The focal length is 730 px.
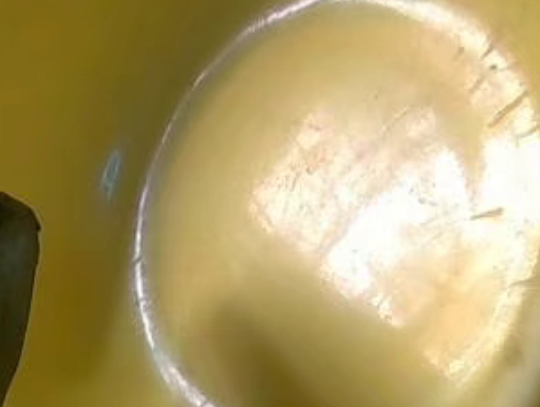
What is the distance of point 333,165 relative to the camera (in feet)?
0.41

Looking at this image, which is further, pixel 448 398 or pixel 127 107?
pixel 127 107

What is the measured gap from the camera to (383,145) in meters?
0.12

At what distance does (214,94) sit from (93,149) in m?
0.03

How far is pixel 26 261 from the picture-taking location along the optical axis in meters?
0.09

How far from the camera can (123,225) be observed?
15.0cm

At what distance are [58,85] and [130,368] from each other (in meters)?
0.06

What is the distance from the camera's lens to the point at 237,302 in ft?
0.43

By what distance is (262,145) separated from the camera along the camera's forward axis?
0.14 metres

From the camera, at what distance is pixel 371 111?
0.401 feet

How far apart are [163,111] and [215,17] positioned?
0.075 ft

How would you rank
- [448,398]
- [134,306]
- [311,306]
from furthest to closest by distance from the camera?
1. [134,306]
2. [311,306]
3. [448,398]

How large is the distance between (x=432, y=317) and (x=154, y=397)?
0.05 m

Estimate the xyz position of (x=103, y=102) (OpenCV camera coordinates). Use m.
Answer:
(-0.035, -0.021, 0.149)

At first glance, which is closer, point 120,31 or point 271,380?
point 271,380

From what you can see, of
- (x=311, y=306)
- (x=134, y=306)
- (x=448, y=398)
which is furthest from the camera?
(x=134, y=306)

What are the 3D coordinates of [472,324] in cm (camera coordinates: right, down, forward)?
(2.7, 1.6, 10.1)

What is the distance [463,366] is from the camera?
0.324ft

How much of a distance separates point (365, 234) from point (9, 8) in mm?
82

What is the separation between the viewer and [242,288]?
5.14 inches

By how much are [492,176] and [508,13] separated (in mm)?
23

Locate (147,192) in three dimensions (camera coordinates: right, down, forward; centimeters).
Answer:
(-2.6, -0.2, 15.1)

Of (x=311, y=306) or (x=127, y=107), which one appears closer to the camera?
(x=311, y=306)
